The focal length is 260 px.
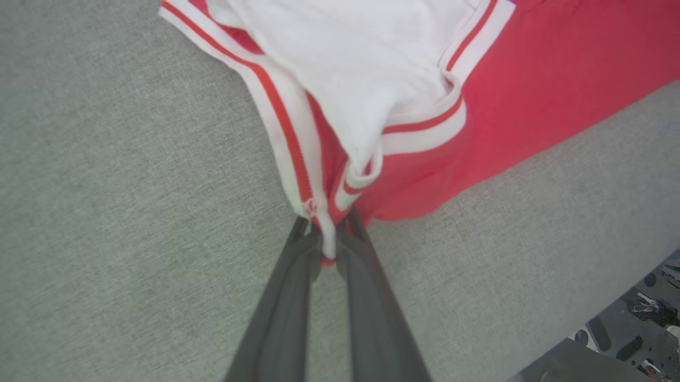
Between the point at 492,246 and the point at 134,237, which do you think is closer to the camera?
the point at 134,237

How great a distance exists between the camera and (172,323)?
13.1 centimetres

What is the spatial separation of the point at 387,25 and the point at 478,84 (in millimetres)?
59

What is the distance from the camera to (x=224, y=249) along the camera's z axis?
135 mm

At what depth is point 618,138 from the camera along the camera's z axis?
0.17m

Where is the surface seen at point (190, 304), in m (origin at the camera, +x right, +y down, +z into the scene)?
(-0.078, 0.064, 0.132)

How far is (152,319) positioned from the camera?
0.13 meters

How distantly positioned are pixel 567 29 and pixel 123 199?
10.78 inches

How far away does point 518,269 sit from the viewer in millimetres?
157

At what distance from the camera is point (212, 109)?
140 mm

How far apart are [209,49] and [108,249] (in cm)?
11.8

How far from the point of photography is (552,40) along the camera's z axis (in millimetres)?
149

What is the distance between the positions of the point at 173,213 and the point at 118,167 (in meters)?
0.04

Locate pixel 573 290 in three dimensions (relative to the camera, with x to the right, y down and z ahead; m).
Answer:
(0.153, 0.072, 0.163)

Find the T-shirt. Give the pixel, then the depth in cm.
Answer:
(530, 79), 14.6 cm

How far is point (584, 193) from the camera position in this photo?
0.16 metres
